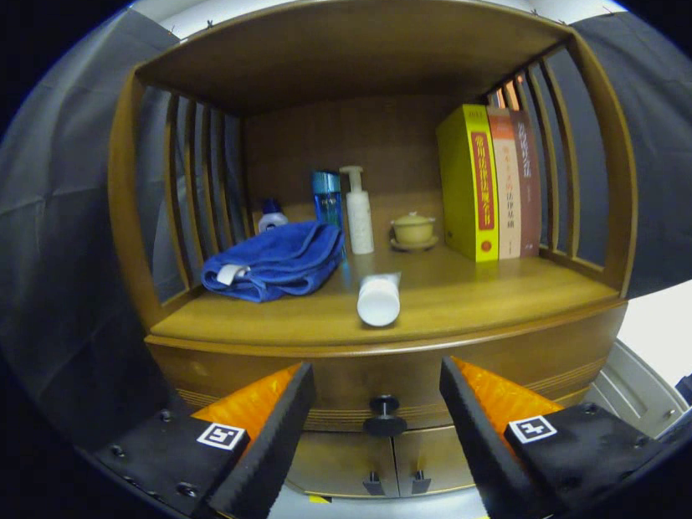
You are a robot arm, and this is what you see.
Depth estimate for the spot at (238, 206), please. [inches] roughly 21.3 inches
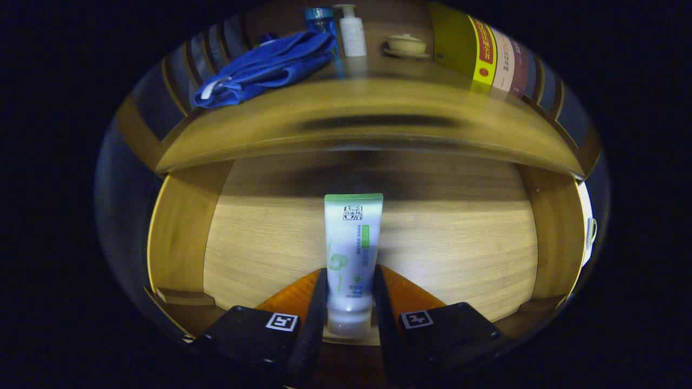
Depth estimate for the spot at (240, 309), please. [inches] roughly 2.3 inches
